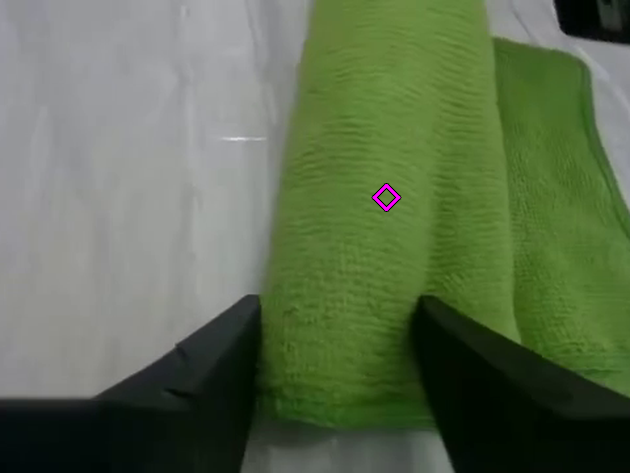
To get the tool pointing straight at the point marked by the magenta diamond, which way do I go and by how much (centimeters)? Jog 1.2 centimetres right and 2.6 centimetres up.
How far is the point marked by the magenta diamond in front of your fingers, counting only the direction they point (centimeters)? Still 1.4 centimetres.
